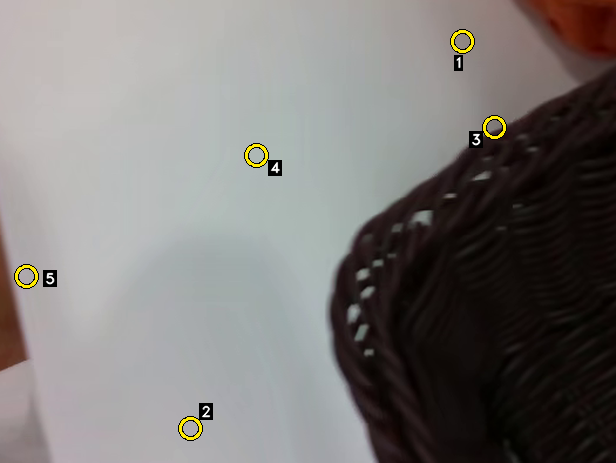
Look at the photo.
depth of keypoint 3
about 0.288 m

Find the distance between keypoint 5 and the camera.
about 0.305 m

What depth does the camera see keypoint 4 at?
about 0.304 m

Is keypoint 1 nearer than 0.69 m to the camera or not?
yes

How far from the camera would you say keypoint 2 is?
about 0.274 m

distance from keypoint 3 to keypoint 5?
about 0.204 m

